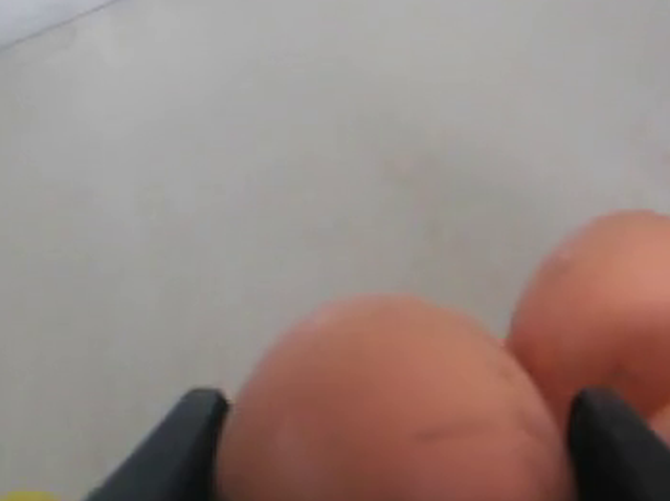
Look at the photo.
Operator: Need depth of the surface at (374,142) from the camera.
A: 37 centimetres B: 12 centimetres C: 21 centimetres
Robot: A
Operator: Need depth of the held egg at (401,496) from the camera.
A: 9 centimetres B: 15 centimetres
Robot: A
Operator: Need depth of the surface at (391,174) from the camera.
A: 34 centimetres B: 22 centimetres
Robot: A
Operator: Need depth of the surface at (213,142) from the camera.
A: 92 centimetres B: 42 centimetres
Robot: B
